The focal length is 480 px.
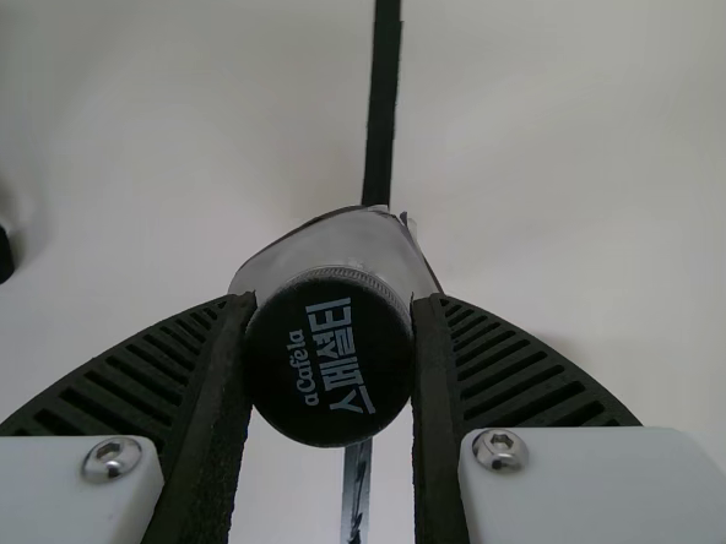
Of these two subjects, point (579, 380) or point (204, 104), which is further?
point (204, 104)

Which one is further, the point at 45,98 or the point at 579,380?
the point at 45,98

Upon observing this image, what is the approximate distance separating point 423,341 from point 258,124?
27.0 cm

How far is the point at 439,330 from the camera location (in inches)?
3.96

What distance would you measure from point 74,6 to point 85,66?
42 millimetres

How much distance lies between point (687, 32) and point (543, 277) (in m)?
0.194

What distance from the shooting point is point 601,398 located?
7.7 cm

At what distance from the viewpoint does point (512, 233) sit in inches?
12.72

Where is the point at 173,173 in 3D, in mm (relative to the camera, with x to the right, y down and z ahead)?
(-128, -67, 328)

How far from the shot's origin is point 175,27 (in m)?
0.329

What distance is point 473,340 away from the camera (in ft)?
0.321

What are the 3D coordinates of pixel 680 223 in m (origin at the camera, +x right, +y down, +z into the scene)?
(0.215, -0.033, 0.321)

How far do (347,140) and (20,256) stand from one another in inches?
9.36

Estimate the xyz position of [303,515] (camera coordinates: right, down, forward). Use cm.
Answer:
(-4.0, 16.5, 32.3)

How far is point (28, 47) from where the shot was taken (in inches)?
13.04

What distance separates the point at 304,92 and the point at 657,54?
24.1 centimetres

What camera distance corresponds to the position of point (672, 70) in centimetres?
32.2

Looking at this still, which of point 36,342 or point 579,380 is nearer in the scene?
point 579,380

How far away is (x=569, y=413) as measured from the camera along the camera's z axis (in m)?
0.075

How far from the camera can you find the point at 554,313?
32.2cm

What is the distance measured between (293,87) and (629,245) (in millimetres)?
251
